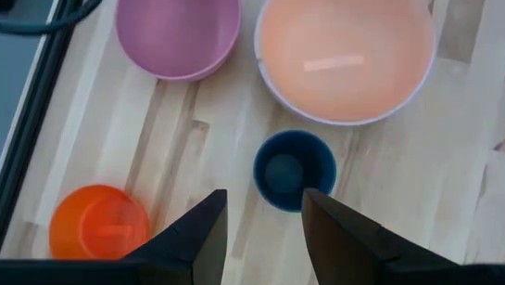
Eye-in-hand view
Which half of the photo would a careless crop have to discard to lose the orange bowl seen at (98,224), right or left?
A. left B. right
A
To approach the blue cup from its side facing toward the gripper, should you come in from the right or left, in the camera's view?
A. right B. left
B
If the blue cup switched sides relative to the gripper, would it end up on the camera's left?
A. yes B. no
A
